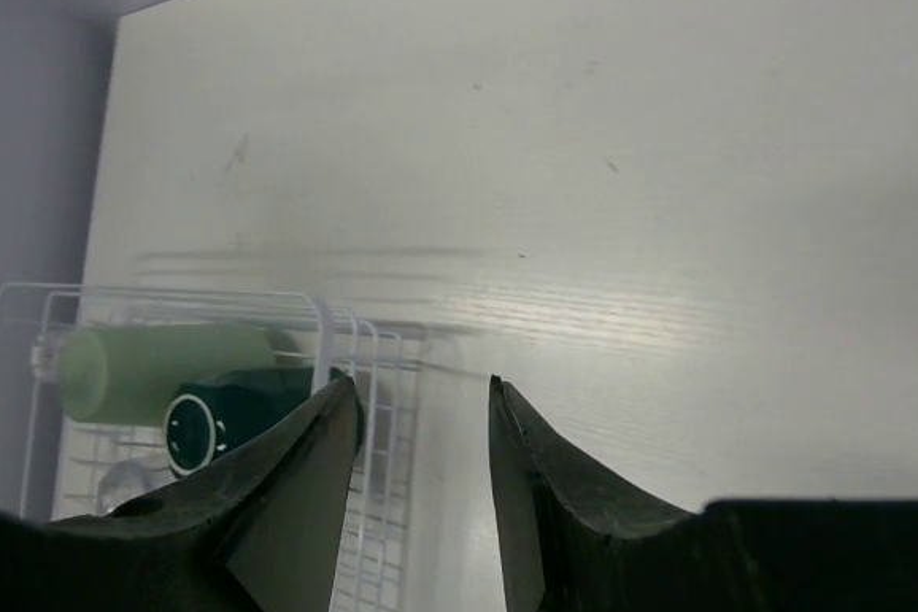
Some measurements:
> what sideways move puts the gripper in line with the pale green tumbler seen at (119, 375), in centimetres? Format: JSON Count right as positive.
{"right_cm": -19.5}
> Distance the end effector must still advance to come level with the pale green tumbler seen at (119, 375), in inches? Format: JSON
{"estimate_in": 5.3}
